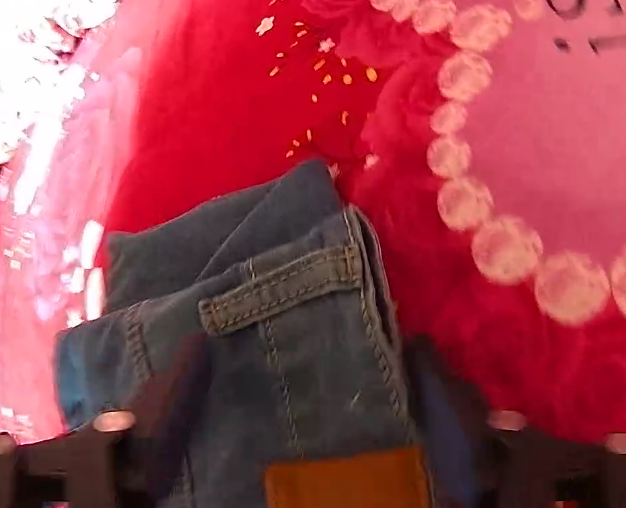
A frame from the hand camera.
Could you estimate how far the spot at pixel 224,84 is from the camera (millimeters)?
217 mm

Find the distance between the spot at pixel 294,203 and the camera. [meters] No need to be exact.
0.14 m

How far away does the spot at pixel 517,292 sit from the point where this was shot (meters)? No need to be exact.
0.11 m

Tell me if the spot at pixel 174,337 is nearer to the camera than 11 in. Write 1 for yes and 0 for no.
1

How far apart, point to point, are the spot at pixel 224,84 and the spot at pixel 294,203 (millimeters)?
118 mm

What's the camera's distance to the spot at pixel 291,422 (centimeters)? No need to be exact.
11 cm

